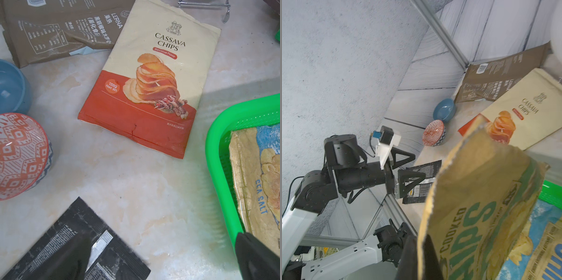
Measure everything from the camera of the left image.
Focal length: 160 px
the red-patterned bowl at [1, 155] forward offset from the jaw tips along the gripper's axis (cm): 14.4
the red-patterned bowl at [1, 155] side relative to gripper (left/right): left
